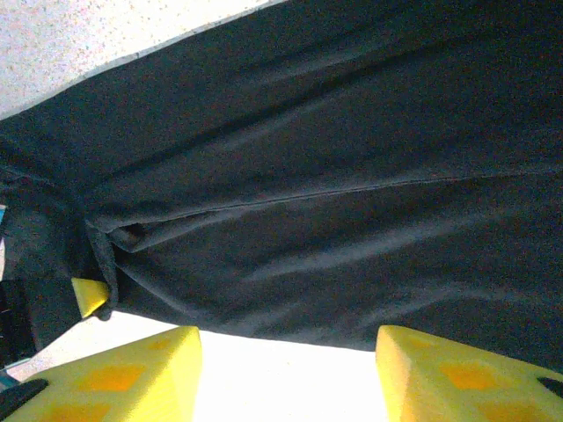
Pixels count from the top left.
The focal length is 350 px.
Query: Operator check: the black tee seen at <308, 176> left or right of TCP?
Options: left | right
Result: right
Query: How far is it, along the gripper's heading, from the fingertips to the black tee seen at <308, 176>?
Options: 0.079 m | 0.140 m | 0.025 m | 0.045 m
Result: 0.140 m
